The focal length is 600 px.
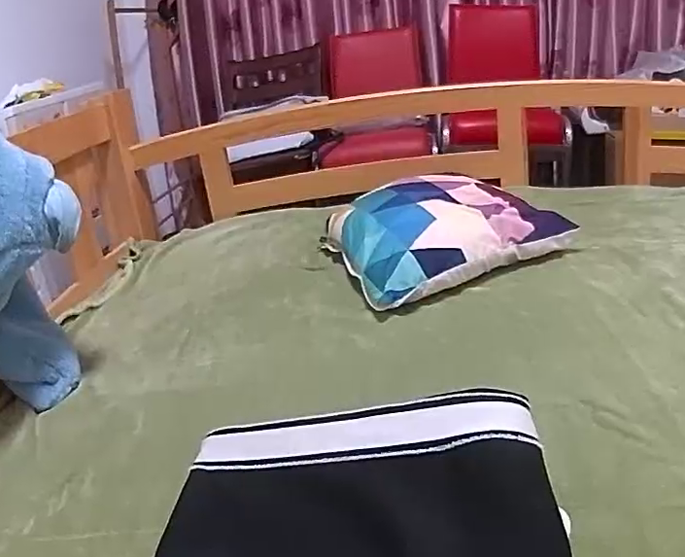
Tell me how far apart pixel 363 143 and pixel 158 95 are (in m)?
1.225

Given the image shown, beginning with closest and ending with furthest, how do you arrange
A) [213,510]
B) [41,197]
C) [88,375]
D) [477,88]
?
[213,510] → [41,197] → [88,375] → [477,88]

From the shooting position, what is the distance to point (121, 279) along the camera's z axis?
1.219 metres

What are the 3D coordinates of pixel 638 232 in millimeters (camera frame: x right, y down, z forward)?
(514, -99, 969)

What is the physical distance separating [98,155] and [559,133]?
4.751 feet

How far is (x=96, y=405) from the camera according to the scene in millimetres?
778

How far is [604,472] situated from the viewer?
1.528 ft

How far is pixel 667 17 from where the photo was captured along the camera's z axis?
7.221 ft

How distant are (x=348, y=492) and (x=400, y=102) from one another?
94.1 centimetres

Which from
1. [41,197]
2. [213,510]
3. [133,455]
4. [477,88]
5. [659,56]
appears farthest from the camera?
[659,56]

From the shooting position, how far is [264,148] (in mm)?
2111

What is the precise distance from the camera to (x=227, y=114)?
2.438 meters

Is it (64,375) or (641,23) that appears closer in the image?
(64,375)

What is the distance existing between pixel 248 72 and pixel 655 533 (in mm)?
2456

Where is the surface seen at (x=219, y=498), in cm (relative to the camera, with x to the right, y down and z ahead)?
(-11.2, 18.0, 48.3)

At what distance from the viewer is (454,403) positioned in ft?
1.510

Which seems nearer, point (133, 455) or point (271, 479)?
point (271, 479)

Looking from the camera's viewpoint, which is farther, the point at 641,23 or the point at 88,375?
the point at 641,23

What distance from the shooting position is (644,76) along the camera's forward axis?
2.014 m

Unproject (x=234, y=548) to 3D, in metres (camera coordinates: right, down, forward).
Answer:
(-0.092, 0.201, 0.427)

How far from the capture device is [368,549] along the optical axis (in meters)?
0.387

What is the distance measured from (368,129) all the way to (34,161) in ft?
4.835

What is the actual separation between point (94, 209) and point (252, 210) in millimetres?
361
